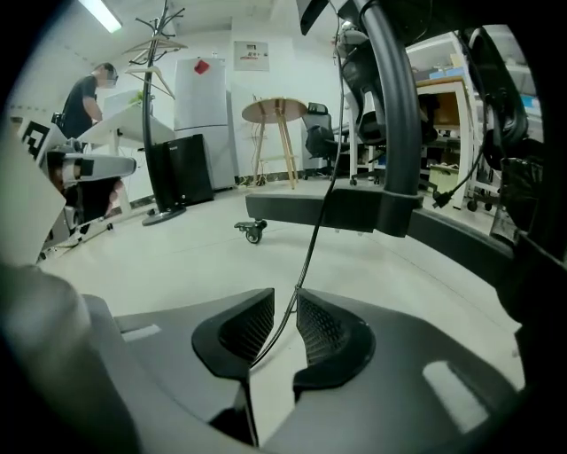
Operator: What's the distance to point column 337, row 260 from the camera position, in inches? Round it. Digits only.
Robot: 9
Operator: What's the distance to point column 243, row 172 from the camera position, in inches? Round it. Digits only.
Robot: 63
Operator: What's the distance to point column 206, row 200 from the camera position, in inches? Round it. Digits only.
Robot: 36
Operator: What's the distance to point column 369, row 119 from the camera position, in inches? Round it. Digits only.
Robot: 25
